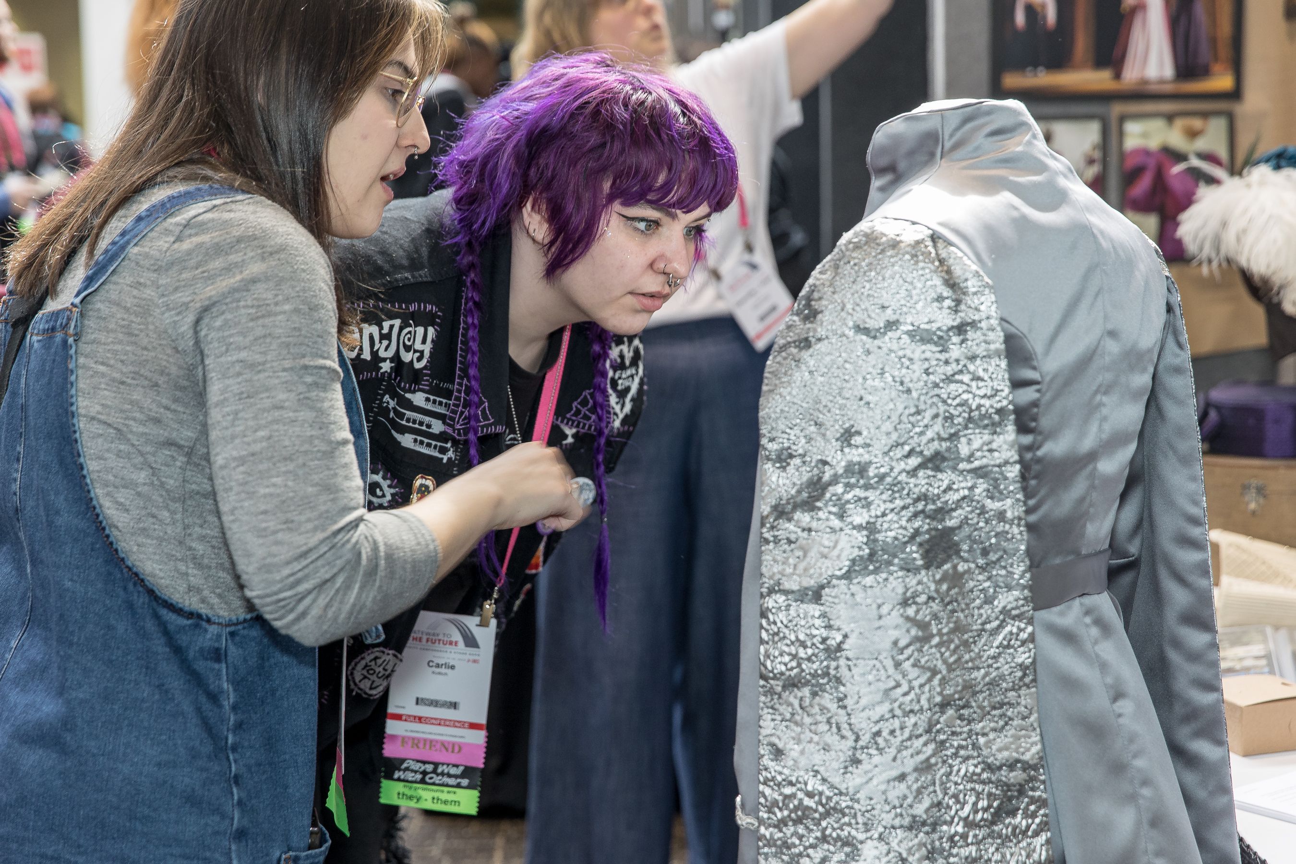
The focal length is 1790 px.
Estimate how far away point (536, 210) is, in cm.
156.8
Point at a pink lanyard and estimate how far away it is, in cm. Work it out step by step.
Pixel: (542, 427)
Endpoints: (498, 586), (568, 324)
Span in pixels = √((568 - 498)² + (586 - 324)²) = 271 px
Real span ≈ 25.4 cm
Distance = focal length · real span / span in pixels = 1790 · 25.4 / 271 = 167.8 cm
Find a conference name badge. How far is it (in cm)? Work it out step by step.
Pixel: (438, 715)
Endpoints: (425, 809), (454, 617)
Span in pixels = √((454 - 425)² + (809 - 617)²) = 194 px
Real span ≈ 18.2 cm
Distance = focal length · real span / span in pixels = 1790 · 18.2 / 194 = 167.9 cm
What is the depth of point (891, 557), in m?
1.197
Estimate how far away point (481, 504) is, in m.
1.335
